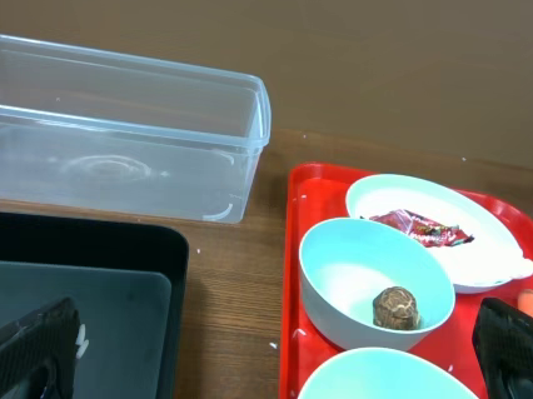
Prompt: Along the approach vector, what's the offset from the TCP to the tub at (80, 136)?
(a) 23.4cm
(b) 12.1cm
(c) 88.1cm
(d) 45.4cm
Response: a

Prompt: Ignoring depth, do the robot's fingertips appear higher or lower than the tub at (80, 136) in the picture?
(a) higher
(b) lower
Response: b

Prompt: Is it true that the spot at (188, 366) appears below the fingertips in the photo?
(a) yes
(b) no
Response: a

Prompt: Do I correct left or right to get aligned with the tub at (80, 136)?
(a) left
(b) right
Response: a

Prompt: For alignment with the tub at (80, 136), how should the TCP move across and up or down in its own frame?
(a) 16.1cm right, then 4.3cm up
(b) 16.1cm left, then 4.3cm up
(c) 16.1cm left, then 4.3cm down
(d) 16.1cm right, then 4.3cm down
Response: c

